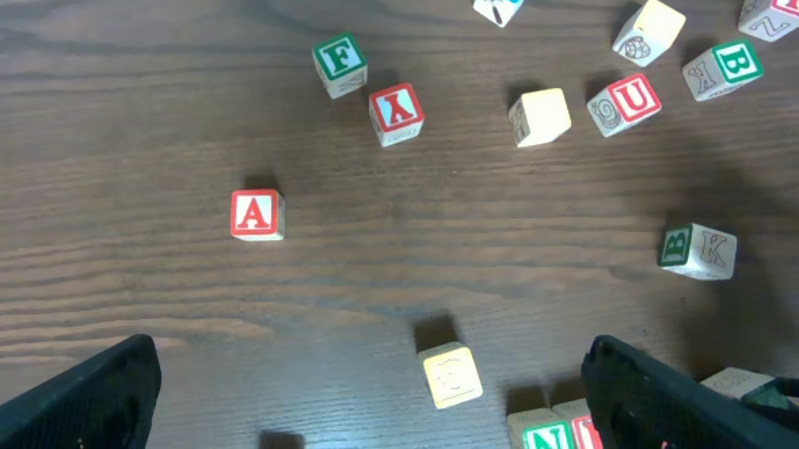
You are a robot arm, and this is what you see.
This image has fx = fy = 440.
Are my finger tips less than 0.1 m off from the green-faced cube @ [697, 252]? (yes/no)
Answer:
no
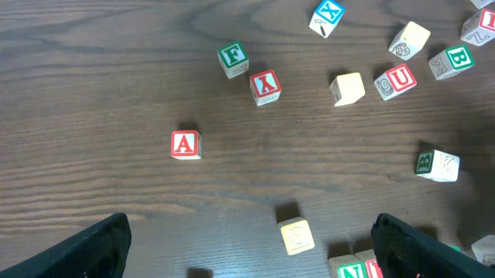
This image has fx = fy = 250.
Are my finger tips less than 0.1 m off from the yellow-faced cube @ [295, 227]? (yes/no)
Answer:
no
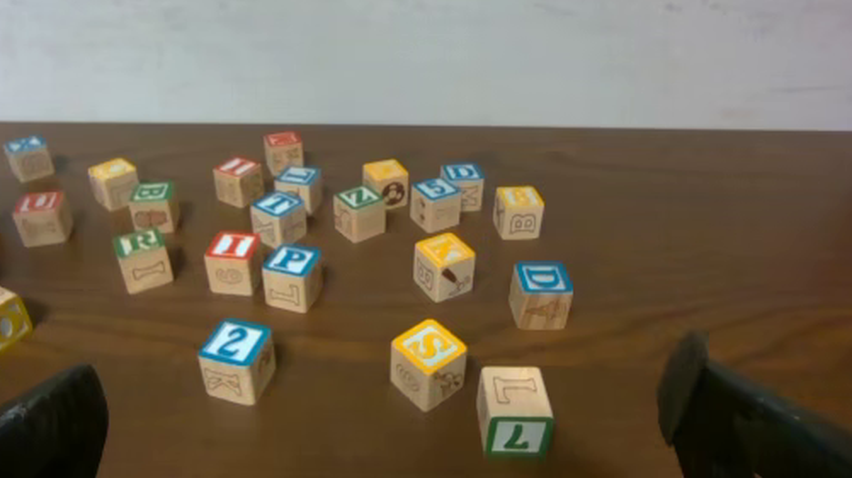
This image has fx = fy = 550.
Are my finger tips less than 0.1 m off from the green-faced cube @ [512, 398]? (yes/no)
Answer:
no
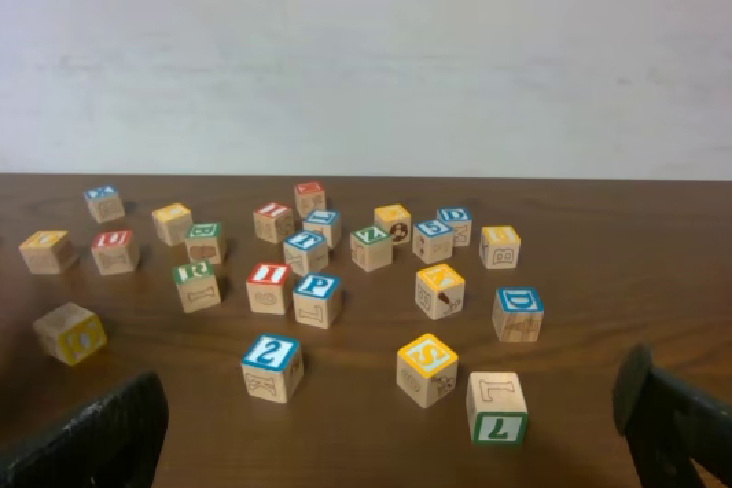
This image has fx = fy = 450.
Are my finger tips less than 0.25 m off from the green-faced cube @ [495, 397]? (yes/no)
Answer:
yes
